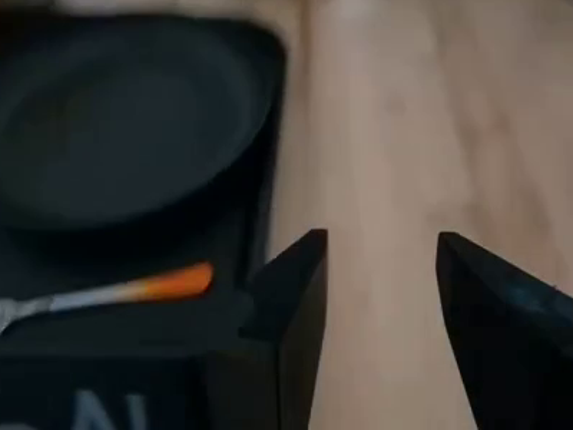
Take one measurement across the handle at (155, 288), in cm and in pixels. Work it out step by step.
Real size ~ 9.5 cm
Edge pixels: (57, 310), (212, 276)
Size in pixels = sqrt((212 - 57)**2 + (310 - 276)**2) = 159 px
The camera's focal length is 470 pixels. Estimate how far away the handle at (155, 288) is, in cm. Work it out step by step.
Depth = focal length * real size / size in pixels = 470 * 9.5 / 159 = 28.1 cm
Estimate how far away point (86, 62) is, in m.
0.426
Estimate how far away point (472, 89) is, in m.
0.438
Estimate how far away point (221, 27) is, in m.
0.433
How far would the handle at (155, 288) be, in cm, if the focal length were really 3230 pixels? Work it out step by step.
Depth = focal length * real size / size in pixels = 3230 * 9.5 / 159 = 193.0 cm
